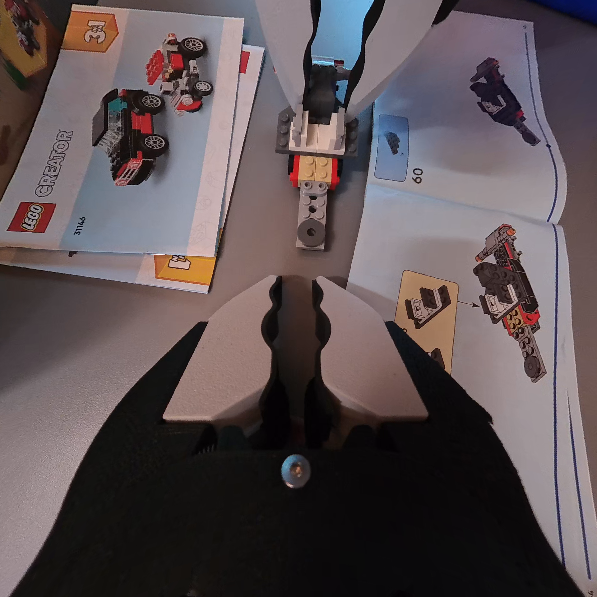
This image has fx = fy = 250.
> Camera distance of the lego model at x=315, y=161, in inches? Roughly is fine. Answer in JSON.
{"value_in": 6}
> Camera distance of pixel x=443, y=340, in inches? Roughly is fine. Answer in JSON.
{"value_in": 5}
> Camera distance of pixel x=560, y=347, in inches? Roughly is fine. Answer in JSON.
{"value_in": 6}
